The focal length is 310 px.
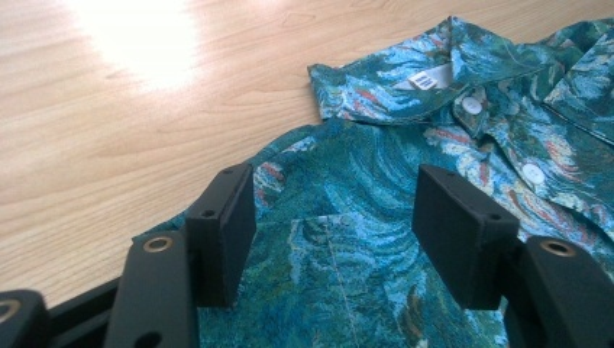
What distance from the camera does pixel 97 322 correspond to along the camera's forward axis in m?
0.060

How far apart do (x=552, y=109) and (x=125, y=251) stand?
26.1cm

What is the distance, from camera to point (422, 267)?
0.140m

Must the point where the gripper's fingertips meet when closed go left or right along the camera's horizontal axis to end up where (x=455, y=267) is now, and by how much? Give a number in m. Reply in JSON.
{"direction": "right", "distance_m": 0.027}

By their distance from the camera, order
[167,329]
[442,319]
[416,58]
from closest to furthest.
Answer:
[167,329], [442,319], [416,58]

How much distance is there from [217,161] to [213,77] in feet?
0.215

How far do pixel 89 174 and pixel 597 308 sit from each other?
18.3 centimetres

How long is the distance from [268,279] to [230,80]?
0.127 m

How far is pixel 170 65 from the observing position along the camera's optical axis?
19.9cm

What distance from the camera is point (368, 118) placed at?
0.177m

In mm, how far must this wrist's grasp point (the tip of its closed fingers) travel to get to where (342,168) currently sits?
51

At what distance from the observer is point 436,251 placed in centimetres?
8.7

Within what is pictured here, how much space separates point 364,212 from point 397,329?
0.053 metres

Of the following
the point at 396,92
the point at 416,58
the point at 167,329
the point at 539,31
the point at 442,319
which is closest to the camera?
the point at 167,329

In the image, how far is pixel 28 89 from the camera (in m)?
0.176

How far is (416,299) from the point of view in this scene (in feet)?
0.432

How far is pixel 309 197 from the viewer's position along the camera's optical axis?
15.2 cm

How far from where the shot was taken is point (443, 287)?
0.135 meters

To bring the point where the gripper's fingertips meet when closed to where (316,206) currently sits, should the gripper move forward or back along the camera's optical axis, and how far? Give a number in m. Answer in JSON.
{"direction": "forward", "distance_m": 0.037}

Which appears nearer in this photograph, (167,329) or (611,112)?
(167,329)

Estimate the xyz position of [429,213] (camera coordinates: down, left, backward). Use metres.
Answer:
(0.012, -0.036, -0.091)

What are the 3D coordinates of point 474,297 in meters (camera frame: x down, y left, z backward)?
(0.029, -0.040, -0.073)

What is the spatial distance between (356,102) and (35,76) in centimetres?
18.9

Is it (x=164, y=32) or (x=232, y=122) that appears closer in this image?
(x=232, y=122)

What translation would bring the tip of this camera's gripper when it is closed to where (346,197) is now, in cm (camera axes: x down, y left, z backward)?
(0.6, -1.0, -4.3)

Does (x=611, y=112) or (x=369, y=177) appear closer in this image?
(x=369, y=177)

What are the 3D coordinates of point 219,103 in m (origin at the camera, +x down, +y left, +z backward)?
(-0.041, 0.051, -0.185)
